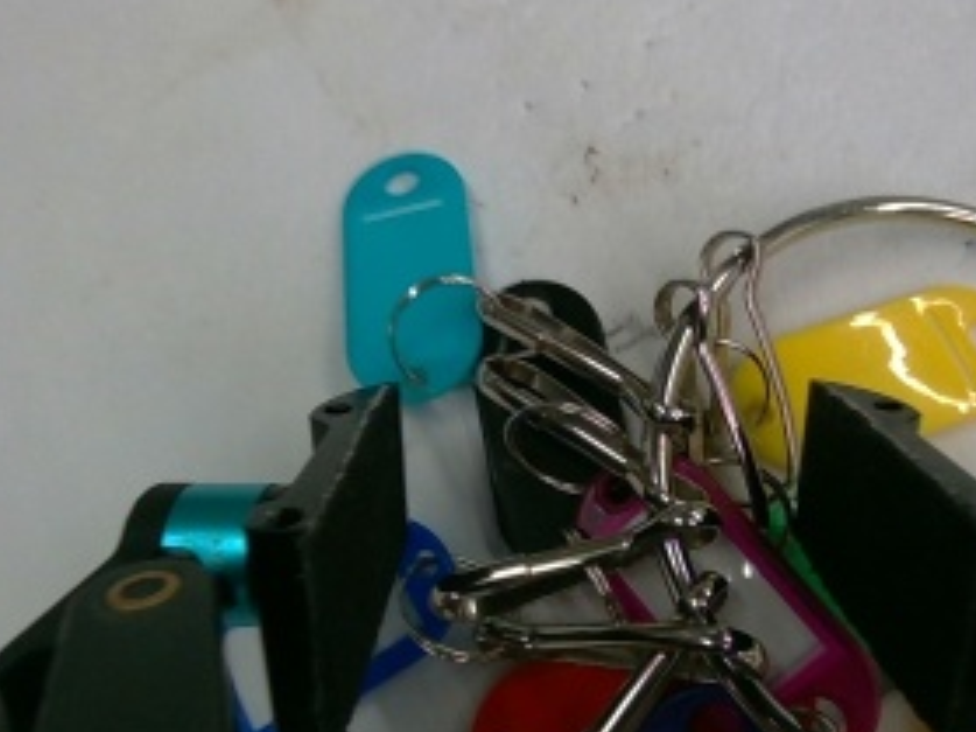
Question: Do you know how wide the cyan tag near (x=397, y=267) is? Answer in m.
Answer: 0.021 meters

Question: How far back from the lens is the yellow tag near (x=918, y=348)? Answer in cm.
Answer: 11.7 centimeters

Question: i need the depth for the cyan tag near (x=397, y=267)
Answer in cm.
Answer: 12.4 centimeters

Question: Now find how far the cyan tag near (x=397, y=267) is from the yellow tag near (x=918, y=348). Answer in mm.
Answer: 83 millimeters

